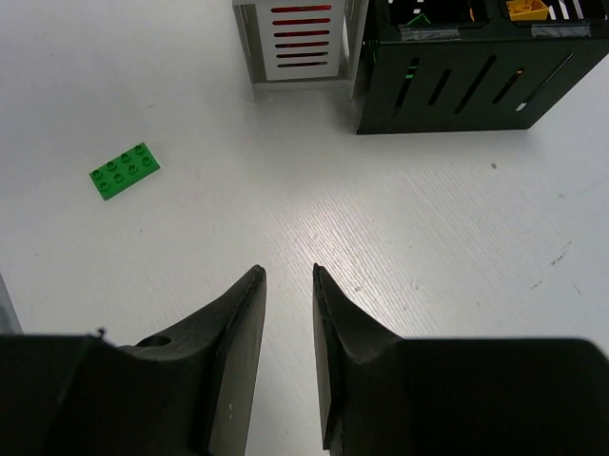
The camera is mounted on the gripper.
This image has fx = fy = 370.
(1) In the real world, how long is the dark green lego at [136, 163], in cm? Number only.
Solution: 6.4
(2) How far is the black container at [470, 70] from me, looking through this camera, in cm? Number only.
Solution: 30.8
